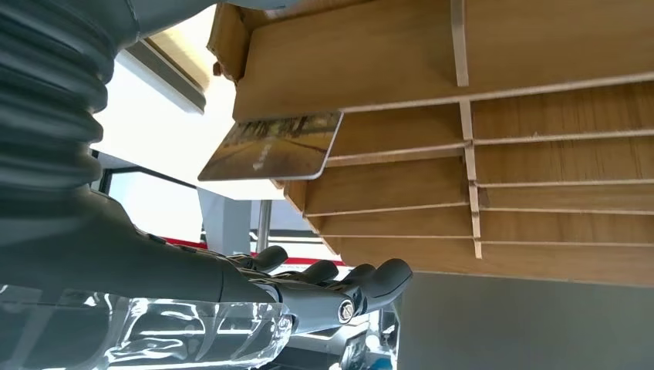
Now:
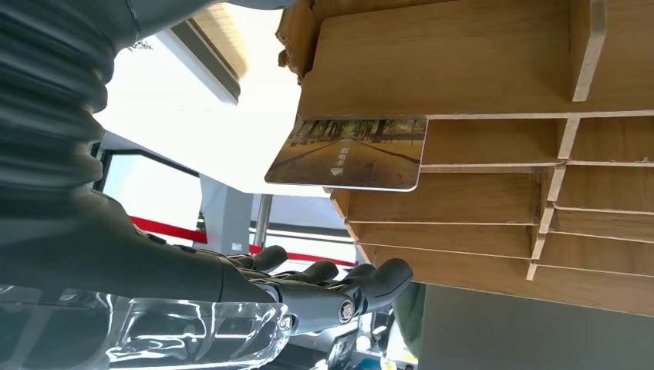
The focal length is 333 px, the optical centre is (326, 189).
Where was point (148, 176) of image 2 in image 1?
[148, 192]
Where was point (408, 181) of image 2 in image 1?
[314, 169]
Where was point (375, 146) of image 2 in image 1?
[294, 140]
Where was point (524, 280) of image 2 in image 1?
[476, 259]
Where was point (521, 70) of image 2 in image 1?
[417, 62]
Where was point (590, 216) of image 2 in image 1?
[515, 191]
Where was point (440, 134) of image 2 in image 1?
[369, 126]
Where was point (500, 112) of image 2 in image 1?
[399, 101]
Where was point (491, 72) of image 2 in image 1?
[393, 65]
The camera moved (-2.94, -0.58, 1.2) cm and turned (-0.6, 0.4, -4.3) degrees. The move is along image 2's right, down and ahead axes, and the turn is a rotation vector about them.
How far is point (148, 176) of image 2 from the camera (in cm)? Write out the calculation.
Match in image 1: (148, 192)
Lens distortion: small
With the camera's turn undone = (148, 192) rotated by (0.6, -0.4, 4.3) degrees = (145, 175)
Parallax in x = 145 - 148 = -3 px, too small to triangulate
Depth by eye ≈ 333.8 cm
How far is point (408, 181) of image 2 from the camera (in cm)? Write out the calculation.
Match in image 1: (314, 169)
Lens distortion: small
With the camera's turn undone = (314, 169) rotated by (0.6, -0.4, 4.3) degrees = (313, 165)
Parallax in x = 313 - 408 = -95 px
Pixels from centre = 313 - 326 = -13 px
Depth = (focal length · move right - pixels from centre · move ahead) / parallax = (333 · (-2.94) - (-13) · 1.2) / (-95) = (-979.02 - (-15.6)) / (-95) = -963.42 / (-95) = 10.1 cm
